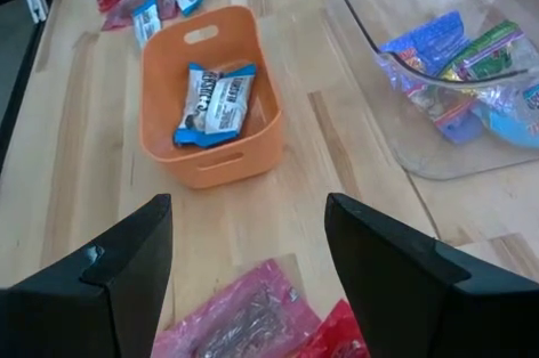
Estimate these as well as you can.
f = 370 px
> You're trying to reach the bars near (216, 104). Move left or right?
left
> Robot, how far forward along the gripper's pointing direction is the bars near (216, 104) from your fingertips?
about 8.6 in
